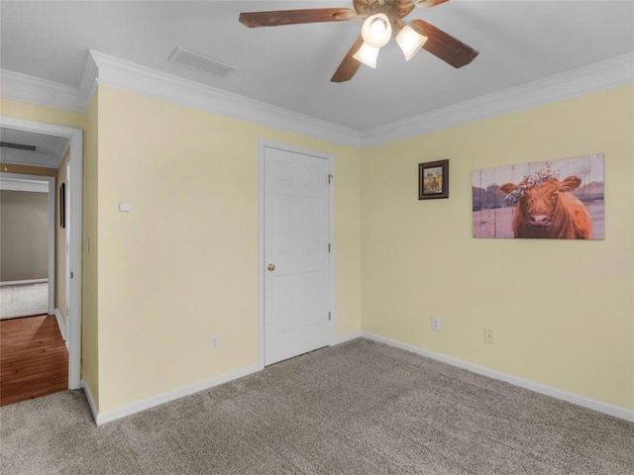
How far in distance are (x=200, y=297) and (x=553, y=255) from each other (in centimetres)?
277

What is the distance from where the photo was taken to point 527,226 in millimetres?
2721

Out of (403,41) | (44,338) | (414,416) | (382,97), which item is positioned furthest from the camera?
(44,338)

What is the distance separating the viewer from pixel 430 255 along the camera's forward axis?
339 cm

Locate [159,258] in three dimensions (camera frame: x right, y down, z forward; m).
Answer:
(-1.17, 0.16, 2.55)

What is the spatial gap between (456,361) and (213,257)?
7.87ft

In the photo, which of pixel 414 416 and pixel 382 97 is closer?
pixel 414 416

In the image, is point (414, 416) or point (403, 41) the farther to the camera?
point (414, 416)

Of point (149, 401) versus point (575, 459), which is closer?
point (575, 459)

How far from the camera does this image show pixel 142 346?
247cm

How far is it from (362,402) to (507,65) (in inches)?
103

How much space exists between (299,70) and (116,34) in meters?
1.14

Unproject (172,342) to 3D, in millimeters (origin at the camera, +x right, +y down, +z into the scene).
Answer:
(-1102, 807, 2613)

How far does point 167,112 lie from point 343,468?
265 cm

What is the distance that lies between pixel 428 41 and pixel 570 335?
2334mm

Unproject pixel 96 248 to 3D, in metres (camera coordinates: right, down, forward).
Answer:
(-1.50, 0.08, 2.33)

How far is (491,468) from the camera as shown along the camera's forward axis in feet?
6.05

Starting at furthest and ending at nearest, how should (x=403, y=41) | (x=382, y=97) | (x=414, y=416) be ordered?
(x=382, y=97) → (x=414, y=416) → (x=403, y=41)

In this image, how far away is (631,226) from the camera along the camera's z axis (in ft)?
7.46

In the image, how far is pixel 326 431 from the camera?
217cm

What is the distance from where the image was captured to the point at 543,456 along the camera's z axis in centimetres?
193

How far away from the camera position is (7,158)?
4391 millimetres

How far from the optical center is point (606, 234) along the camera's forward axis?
7.76 ft
